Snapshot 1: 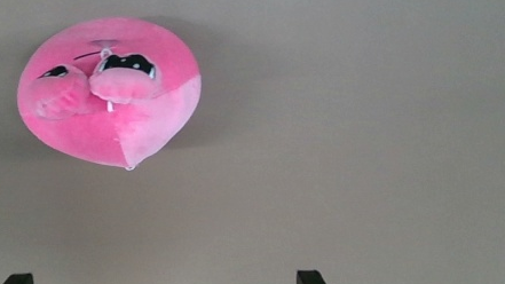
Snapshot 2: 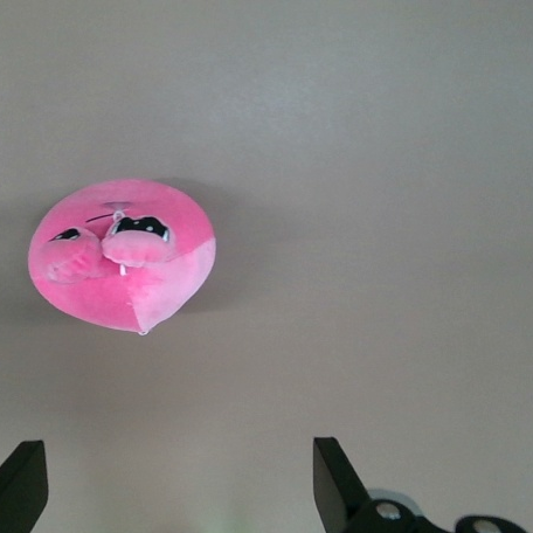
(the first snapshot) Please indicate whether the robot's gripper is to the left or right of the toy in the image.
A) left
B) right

B

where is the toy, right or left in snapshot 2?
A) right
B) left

B

